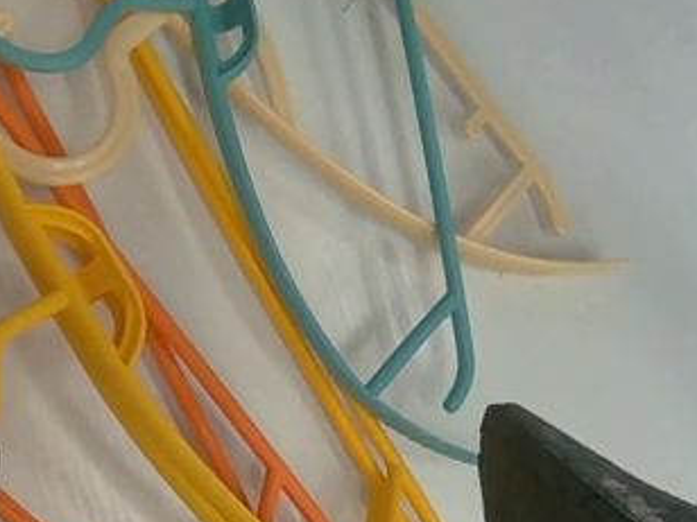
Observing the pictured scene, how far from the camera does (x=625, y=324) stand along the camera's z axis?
48.1cm

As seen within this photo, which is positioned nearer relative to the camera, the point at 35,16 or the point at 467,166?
the point at 35,16

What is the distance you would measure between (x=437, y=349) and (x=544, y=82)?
0.488 ft

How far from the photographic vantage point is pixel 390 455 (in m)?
0.381

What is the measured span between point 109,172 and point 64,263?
52 millimetres

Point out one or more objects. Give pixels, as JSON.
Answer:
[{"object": "yellow hangers", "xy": [21, 204]}, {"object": "peach hanger", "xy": [530, 265]}]

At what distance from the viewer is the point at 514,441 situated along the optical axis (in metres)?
0.129

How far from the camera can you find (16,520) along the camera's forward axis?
304mm

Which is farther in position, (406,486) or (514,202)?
(514,202)

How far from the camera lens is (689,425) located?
1.605 ft

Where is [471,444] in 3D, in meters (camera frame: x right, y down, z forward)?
(0.051, 0.078, 0.421)

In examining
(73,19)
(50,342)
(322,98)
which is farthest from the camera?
(322,98)

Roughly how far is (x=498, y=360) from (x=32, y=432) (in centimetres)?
20.6

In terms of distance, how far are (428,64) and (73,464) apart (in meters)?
0.238

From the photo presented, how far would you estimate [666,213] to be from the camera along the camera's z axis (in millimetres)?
510

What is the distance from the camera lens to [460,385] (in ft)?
1.317

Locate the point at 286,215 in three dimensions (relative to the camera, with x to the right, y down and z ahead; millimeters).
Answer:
(-26, -18, 396)

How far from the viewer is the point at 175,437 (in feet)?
1.002
